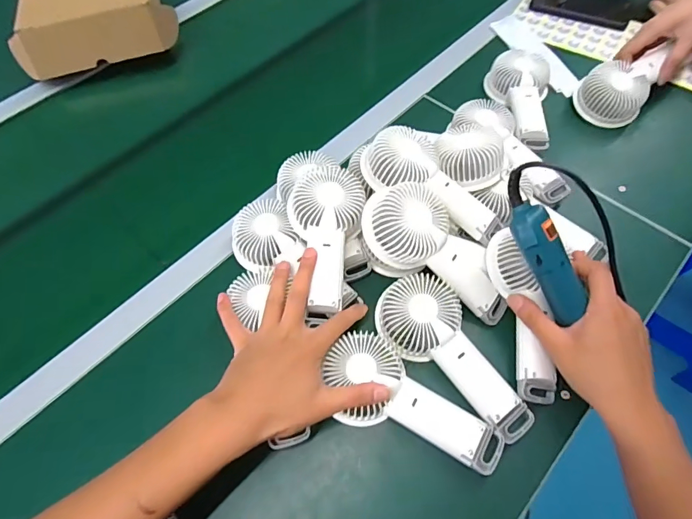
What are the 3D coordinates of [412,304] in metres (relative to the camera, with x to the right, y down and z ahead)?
(0.066, 0.045, 0.417)

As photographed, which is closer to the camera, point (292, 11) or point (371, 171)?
point (371, 171)

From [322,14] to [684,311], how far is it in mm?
1344

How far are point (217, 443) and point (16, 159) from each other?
673 mm

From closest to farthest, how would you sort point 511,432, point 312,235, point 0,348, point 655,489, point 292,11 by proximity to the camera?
1. point 655,489
2. point 511,432
3. point 312,235
4. point 0,348
5. point 292,11

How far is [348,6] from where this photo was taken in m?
1.032

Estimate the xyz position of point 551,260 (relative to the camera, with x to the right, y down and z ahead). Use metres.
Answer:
(0.186, 0.001, 0.378)

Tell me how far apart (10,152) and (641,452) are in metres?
0.931

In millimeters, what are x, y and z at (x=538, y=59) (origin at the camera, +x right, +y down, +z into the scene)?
(270, -281, 585)

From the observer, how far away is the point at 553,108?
60.6cm

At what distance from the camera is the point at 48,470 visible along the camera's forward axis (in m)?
0.423

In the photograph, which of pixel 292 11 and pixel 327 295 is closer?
pixel 327 295

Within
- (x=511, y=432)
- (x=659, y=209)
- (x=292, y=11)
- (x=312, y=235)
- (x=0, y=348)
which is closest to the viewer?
(x=511, y=432)

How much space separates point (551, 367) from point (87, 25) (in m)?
0.790

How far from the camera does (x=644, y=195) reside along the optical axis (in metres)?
0.527

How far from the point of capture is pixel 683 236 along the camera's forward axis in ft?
1.605

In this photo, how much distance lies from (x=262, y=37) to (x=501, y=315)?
87.0cm

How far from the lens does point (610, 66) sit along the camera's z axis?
1.872 feet

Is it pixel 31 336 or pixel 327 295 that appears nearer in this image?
pixel 327 295

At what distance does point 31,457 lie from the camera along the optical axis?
1.355 ft

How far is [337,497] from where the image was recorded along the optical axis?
38.4 cm

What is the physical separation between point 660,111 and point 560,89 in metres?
0.138

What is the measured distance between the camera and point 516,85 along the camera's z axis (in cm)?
58.8
